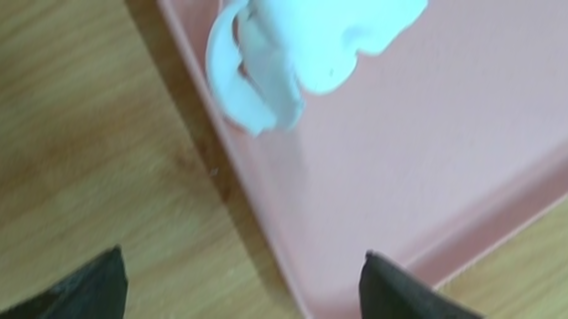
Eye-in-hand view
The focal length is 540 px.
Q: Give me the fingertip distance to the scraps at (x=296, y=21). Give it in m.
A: 0.071m.
